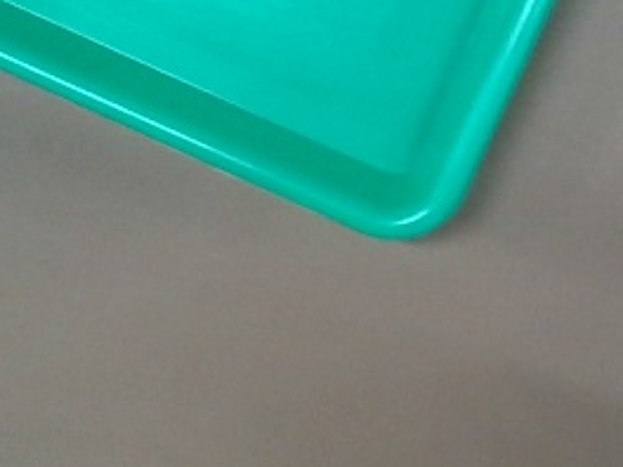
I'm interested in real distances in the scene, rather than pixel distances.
Query: Checking: how far is the point at x=378, y=206 from the point at x=506, y=102?
Result: 6.2 cm.
Query: Depth check: is the point at x=506, y=102 in front of the point at x=29, y=100 from the camera's point of view?
Result: Yes.
Query: How far is the point at x=378, y=206 from me, looking through this camera?
Result: 34.9 cm.
Query: Please compute the straight-line distance between the point at x=29, y=303 and the point at x=29, y=100.
Result: 8.8 cm.
Query: the point at x=456, y=208 further than 60 cm from cam
Result: No.
